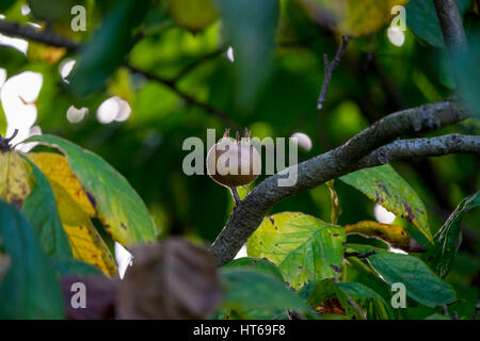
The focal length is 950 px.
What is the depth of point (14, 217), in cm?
40.0
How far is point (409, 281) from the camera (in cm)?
58.2
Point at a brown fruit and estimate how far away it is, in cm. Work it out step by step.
Location: (234, 162)
Edge pixels: (207, 160), (260, 164)
Size in pixels = √((260 - 207)² + (164 - 160)²) = 53 px
True size ≈ 3.5 cm
Depth = focal length × true size / size in pixels = 950 × 3.5 / 53 = 62.7 cm
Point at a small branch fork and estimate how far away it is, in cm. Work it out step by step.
Location: (331, 68)
Edge pixels: (317, 108), (345, 35)
Size in pixels = √((345 - 317)² + (108 - 35)²) = 78 px
True size ≈ 4.9 cm
Depth = focal length × true size / size in pixels = 950 × 4.9 / 78 = 59.7 cm
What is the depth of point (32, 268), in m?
0.389
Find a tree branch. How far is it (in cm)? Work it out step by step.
Location: (330, 169)
Edge pixels: (210, 248), (449, 101)
Size in pixels = √((449 - 210)² + (248 - 101)²) = 281 px
True size ≈ 15.7 cm
Depth = focal length × true size / size in pixels = 950 × 15.7 / 281 = 53.1 cm
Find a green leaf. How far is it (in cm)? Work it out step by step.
Location: (107, 193)
Edge pixels: (52, 135), (149, 241)
Size in pixels = √((149 - 52)² + (241 - 135)²) = 144 px
True size ≈ 7.5 cm
Depth = focal length × true size / size in pixels = 950 × 7.5 / 144 = 49.5 cm
